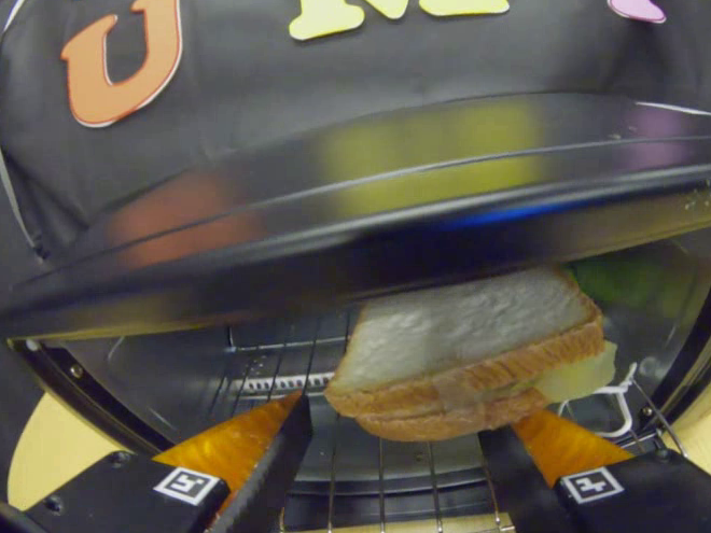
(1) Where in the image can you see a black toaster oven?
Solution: (388, 192)
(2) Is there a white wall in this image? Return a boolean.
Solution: False
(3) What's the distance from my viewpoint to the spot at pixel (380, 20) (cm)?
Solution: I'd estimate 38.5 cm.
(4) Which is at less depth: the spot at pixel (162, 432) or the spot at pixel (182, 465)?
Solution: Should be the spot at pixel (182, 465).
